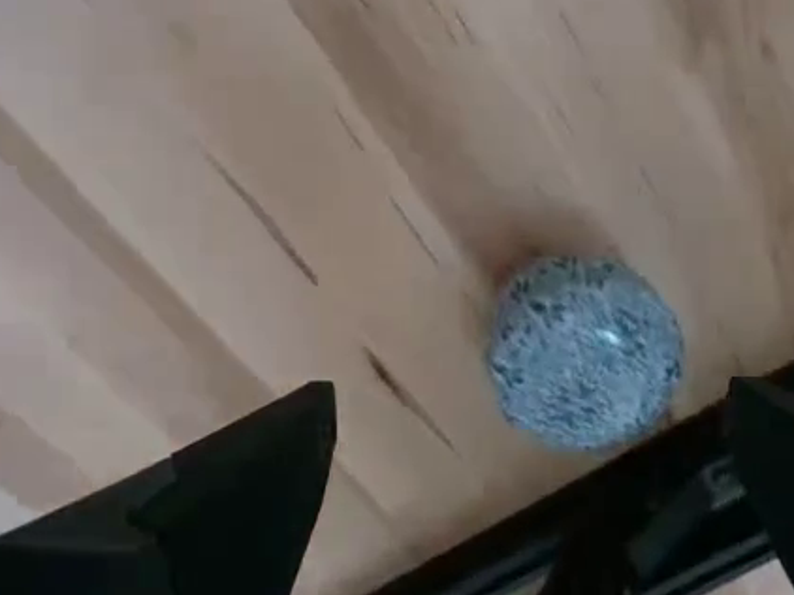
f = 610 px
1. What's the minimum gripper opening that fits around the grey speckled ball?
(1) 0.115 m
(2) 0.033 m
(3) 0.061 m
3
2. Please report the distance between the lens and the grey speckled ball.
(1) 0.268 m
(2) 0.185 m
2
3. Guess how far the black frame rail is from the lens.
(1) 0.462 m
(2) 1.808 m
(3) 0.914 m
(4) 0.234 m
4
